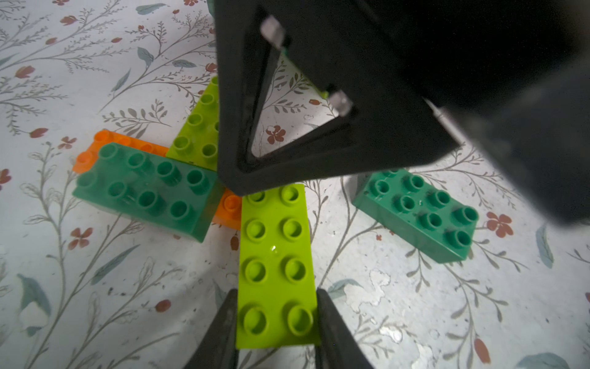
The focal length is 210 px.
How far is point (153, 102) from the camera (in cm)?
16.9
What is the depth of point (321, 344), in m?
0.08
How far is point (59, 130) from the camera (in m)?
0.16
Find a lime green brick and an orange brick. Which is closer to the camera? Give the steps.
Lime green brick: pixel (277, 301), depth ≈ 7.8 cm
Orange brick: pixel (224, 214), depth ≈ 11.1 cm
Comparison: 7.8 < 11.1
Closer to the camera: lime green brick
